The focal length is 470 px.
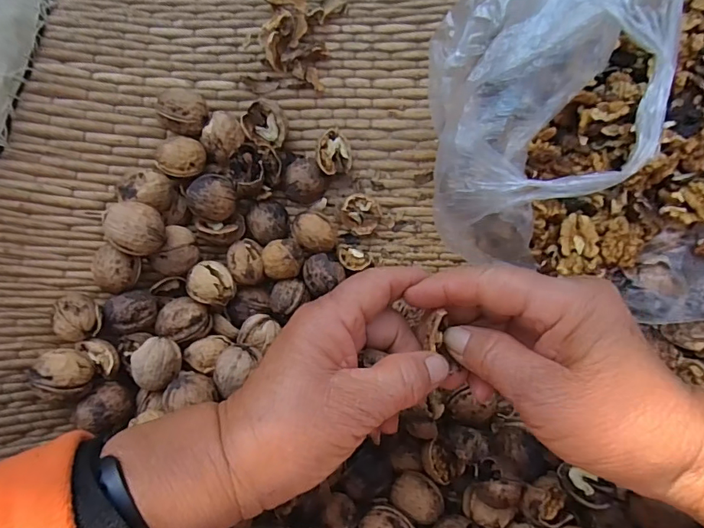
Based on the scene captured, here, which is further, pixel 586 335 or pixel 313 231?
pixel 313 231

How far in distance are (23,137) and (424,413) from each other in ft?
1.054

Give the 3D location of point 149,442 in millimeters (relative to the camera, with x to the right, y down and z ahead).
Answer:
(-82, 72, 183)

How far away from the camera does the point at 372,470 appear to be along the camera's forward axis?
30.4cm

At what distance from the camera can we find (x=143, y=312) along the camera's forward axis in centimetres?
30.0

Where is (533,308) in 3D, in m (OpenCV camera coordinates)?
(0.077, 0.019, 0.200)

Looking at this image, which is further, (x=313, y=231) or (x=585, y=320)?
(x=313, y=231)

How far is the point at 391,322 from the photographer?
0.790 ft

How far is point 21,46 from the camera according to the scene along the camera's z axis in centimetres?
31.1

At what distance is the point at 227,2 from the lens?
35.6 cm

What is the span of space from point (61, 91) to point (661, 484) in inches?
15.91

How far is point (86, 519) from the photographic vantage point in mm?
157

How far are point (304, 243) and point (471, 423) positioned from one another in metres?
0.167

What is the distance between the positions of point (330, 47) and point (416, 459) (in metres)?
0.305

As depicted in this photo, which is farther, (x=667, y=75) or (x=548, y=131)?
(x=548, y=131)

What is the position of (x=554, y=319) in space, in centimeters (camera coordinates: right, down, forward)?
(8.3, 2.3, 19.6)

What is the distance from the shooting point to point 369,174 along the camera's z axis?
1.163ft

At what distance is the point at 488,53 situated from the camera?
24.5cm

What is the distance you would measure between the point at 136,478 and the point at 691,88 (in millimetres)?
379

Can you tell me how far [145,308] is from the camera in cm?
30.1

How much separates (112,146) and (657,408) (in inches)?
13.85

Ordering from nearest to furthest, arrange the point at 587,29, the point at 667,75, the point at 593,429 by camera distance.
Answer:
the point at 593,429
the point at 667,75
the point at 587,29

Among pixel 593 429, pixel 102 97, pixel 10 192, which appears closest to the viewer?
pixel 593 429
